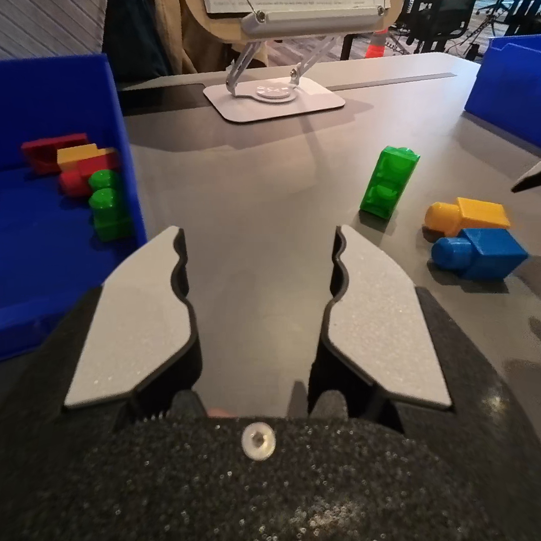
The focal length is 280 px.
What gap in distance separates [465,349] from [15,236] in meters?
0.336

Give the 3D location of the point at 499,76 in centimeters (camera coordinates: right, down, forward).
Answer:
(34.6, -29.7, 40.9)

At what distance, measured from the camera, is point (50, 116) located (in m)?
0.296

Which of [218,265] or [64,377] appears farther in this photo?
[218,265]

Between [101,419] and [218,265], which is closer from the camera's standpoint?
[101,419]

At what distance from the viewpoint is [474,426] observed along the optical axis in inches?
2.33

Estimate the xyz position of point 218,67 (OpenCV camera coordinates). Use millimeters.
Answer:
(-253, -978, 1246)

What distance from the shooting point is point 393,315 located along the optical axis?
8.1 cm

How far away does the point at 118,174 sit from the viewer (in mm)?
270

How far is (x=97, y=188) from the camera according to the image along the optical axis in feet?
0.795

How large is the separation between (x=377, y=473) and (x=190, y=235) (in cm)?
24.1

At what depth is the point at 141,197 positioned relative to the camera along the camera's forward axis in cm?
29.2

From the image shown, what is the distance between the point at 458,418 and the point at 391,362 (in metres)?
0.015

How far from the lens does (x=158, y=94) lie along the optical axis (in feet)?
1.560

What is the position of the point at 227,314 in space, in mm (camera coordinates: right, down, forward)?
(-33, 31, 212)

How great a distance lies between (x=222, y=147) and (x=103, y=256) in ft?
0.711

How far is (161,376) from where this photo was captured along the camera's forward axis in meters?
0.066

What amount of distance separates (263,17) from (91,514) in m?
0.418

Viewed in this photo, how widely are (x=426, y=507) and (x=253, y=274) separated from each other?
198 mm

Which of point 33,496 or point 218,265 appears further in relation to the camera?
point 218,265

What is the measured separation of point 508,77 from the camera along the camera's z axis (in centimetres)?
40.0
